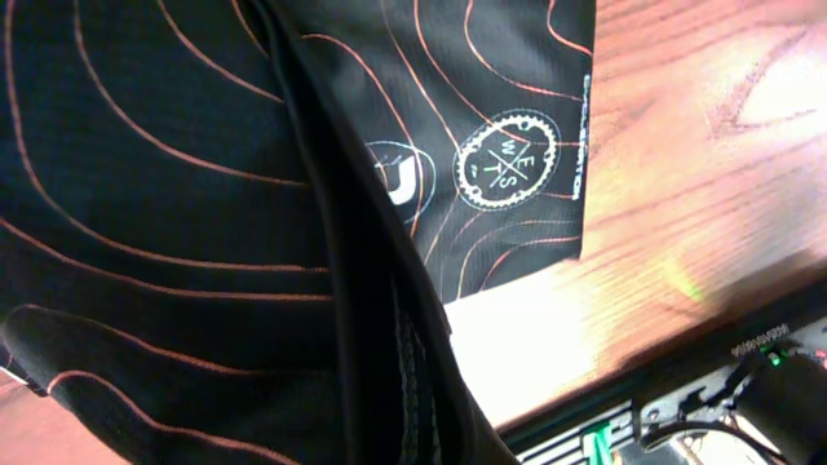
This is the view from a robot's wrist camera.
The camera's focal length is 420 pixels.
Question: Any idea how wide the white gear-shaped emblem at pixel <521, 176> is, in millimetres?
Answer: 46 mm.

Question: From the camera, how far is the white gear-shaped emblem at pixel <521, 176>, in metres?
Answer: 0.176 m.

